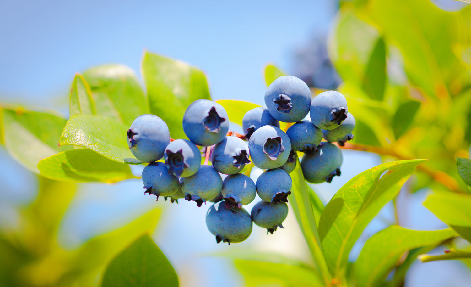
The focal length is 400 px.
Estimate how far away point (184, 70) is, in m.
0.152
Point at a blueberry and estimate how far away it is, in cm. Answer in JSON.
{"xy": [148, 137], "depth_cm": 11.8}
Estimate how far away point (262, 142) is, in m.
0.118
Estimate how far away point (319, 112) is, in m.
0.121
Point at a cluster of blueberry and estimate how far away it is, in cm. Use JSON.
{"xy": [238, 153], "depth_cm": 11.9}
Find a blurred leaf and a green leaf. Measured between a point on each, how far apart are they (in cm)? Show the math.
Blurred leaf: pixel (307, 218), depth ≈ 13.0 cm
Green leaf: pixel (359, 208), depth ≈ 13.7 cm
Gap across the image ≈ 1.9 cm
Depth gap = 13.7 − 13.0 = 0.7 cm
Distance = √(gap across the image² + depth gap²) = √(1.9² + 0.7²) = 2.0 cm
